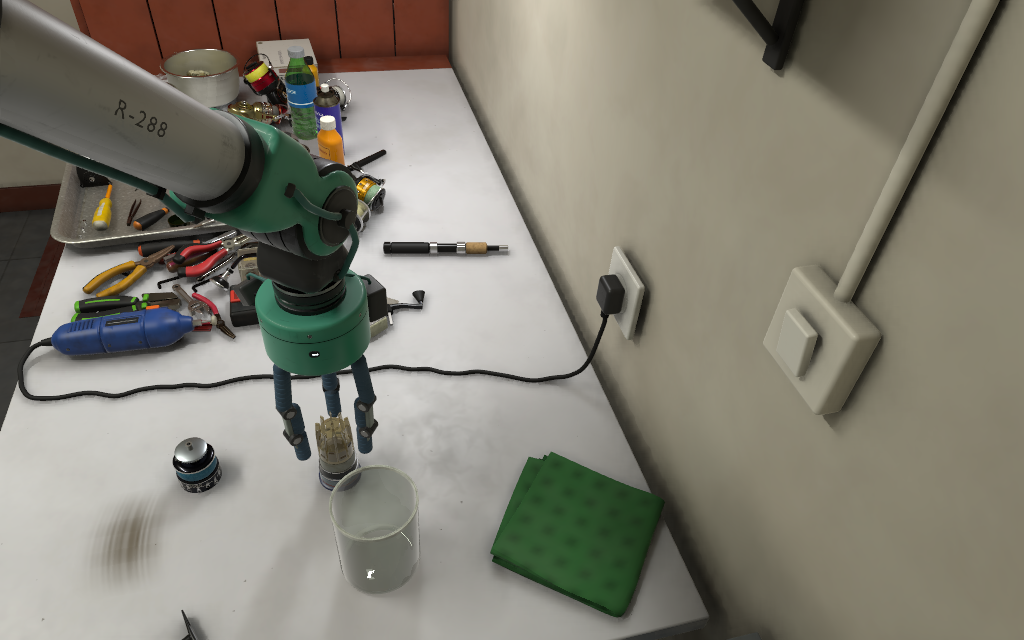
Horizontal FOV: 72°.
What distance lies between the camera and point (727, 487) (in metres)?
0.701

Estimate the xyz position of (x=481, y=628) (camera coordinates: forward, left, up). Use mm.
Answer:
(709, 31, -309)

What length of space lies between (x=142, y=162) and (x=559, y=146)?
0.745 metres

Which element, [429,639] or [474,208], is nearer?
[429,639]

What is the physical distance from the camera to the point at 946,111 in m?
0.403

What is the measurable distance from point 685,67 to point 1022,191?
1.230 feet

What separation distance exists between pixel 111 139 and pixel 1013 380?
19.85 inches

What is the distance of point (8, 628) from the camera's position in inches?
26.78

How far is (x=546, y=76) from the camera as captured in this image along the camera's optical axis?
1095mm

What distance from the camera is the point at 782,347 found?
0.531 meters

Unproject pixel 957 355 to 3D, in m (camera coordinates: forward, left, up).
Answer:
(0.416, -0.262, -0.021)

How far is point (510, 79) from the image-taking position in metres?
1.300

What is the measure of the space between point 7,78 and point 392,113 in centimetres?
126.9

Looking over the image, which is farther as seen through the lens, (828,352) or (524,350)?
(524,350)

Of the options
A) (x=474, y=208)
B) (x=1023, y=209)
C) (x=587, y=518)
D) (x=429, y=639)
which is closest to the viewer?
(x=1023, y=209)

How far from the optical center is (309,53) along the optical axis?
160.6cm

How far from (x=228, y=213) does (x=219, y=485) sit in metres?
0.442

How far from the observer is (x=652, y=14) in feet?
2.405

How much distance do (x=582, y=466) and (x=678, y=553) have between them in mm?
145

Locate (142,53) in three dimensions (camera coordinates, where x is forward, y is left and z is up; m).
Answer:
(1.627, 0.850, 0.613)

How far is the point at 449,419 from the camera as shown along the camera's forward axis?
908mm

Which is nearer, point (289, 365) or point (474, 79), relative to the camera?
point (289, 365)

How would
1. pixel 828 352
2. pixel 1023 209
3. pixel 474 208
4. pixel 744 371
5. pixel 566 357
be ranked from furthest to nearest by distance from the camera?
pixel 474 208
pixel 566 357
pixel 744 371
pixel 828 352
pixel 1023 209
